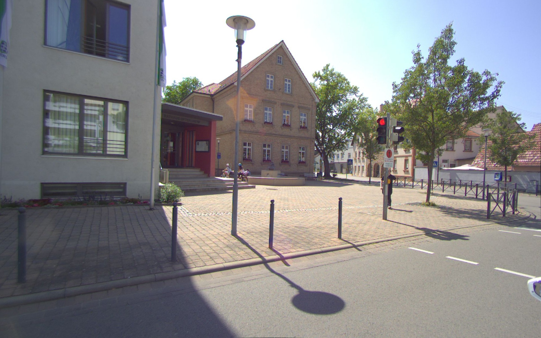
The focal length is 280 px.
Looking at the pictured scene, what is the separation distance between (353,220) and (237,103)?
461 centimetres

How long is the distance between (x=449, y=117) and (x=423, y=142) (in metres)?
2.06

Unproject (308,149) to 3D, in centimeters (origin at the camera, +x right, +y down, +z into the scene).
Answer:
(455, -255, 3515)

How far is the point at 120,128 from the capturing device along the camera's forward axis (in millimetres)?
10145

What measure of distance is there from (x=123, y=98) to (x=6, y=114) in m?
3.16

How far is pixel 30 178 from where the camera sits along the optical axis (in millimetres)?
8463

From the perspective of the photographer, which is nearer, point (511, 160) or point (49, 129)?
point (49, 129)

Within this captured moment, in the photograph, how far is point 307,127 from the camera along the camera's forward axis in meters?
34.9

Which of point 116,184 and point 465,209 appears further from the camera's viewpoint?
point 465,209

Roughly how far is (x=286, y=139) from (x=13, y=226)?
28992 millimetres

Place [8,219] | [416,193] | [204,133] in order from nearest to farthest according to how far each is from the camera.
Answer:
[8,219], [204,133], [416,193]

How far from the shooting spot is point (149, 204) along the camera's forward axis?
8274 mm

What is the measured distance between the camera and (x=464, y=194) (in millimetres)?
20250

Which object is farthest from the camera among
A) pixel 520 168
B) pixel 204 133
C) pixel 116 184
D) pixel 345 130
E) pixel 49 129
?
pixel 345 130

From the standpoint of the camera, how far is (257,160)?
31400 mm

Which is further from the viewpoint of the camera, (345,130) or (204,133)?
(345,130)

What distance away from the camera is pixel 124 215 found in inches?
285

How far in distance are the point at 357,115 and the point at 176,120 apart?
2925 cm

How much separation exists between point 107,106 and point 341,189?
1424 centimetres

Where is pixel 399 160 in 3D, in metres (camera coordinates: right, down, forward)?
(21.50, -1.66, 46.81)

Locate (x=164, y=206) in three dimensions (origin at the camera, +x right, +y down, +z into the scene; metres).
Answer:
(-3.33, 1.06, 8.59)

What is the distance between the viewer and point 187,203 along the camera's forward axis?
9.46 metres

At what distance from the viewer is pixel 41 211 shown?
7.06 m
